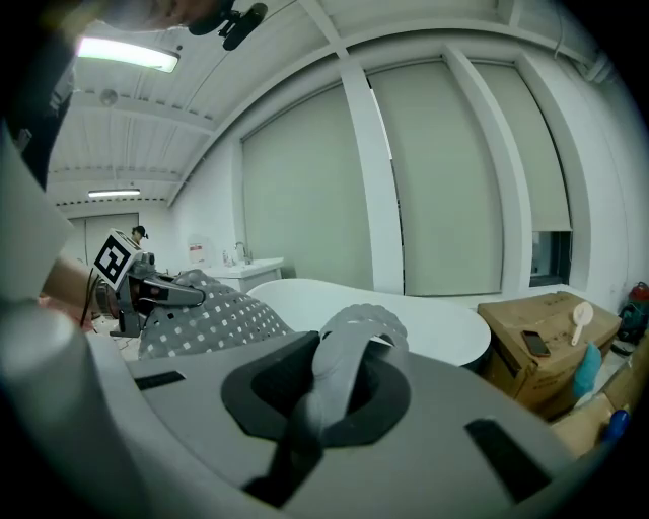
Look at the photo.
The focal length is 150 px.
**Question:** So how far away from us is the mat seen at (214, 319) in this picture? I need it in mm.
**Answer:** 232 mm.

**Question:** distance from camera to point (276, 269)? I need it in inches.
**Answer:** 52.9 in.

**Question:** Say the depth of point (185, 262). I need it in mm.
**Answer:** 2862 mm.

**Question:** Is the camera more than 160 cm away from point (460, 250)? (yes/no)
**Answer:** No.

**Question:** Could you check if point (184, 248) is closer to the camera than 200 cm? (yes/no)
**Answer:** No.

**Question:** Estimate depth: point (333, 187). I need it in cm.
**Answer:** 123.3 cm.

